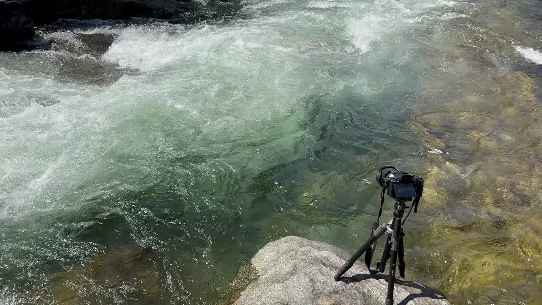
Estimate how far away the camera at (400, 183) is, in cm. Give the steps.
Opposite edges: (377, 176), (422, 193)
Actual size: about 37.8 cm
Size in the image = sqrt((422 - 377)^2 + (193 - 176)^2) = 48 px
Focal length: about 340 px
Distance from the camera = focal length * actual size / size in the image = 340 * 37.8 / 48 = 267.7 cm
